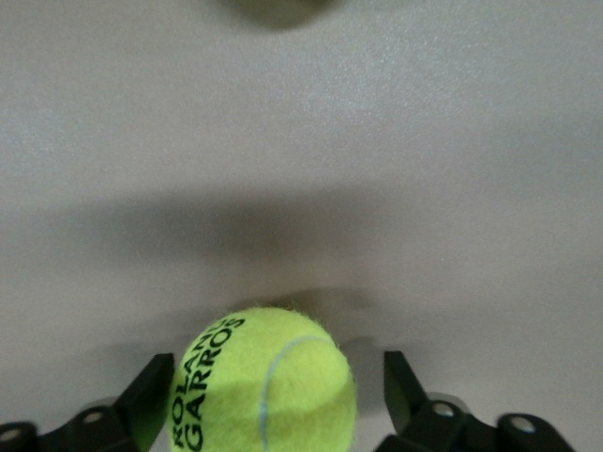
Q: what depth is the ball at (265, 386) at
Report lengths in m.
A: Around 0.115 m.
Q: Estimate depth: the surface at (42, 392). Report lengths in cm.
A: Around 17.2 cm.
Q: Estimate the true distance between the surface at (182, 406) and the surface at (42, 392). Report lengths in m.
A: Around 0.102 m.
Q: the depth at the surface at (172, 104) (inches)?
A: Around 5.7 in.
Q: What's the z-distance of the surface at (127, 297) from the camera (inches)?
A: Around 6.4 in.
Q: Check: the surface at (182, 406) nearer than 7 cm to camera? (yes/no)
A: No.
